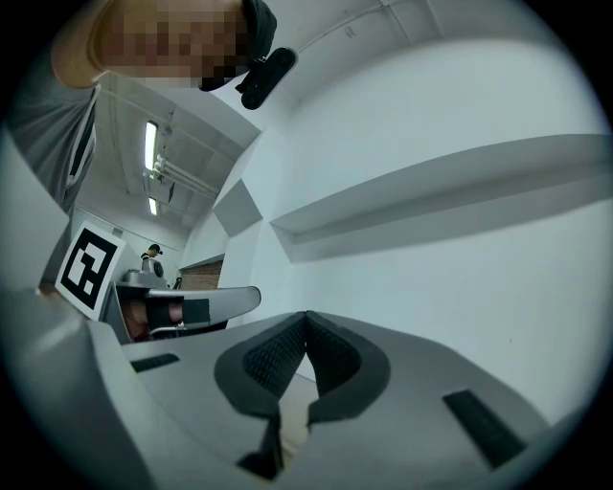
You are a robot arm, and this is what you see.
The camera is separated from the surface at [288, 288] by 61.3 centimeters.
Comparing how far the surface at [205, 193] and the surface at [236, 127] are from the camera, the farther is the surface at [205, 193].
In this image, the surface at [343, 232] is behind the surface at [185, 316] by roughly 45.4 centimeters.
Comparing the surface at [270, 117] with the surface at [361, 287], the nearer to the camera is the surface at [361, 287].
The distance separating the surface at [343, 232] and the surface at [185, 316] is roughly 52.1 centimeters.
